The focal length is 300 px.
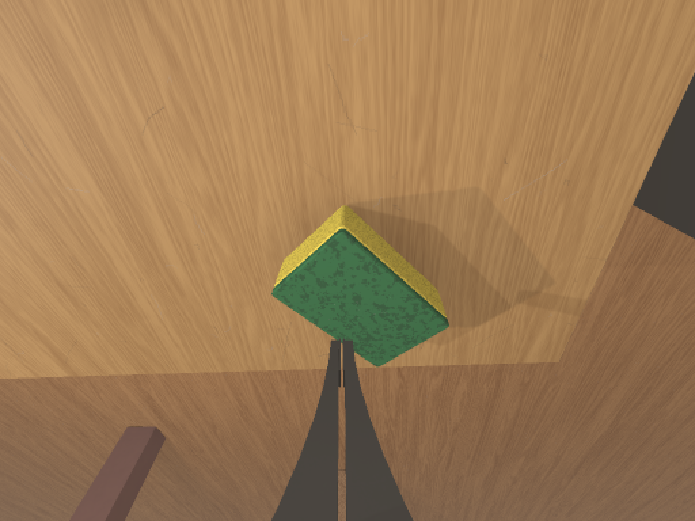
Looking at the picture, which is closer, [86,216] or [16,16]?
[16,16]

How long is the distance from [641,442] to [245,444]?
2597mm

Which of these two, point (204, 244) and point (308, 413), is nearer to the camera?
point (204, 244)

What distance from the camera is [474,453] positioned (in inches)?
82.06

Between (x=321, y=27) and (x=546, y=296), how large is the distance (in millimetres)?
229

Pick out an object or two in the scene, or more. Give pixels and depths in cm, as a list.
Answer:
- sponge (360, 289): 18.2 cm

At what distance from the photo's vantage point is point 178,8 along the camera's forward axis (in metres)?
0.140

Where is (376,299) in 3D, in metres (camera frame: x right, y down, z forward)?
(0.018, 0.024, 0.186)

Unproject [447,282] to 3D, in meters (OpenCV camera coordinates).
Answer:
(0.074, 0.017, 0.225)

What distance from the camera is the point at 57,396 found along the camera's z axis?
1845 mm

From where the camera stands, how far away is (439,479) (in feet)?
7.669

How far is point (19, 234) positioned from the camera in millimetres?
213

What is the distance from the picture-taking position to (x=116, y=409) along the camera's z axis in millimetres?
1904

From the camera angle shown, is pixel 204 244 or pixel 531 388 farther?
pixel 531 388

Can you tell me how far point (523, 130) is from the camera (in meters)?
0.164

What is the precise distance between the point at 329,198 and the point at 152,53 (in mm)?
113

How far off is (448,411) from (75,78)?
2058 millimetres

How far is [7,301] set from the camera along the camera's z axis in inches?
9.87
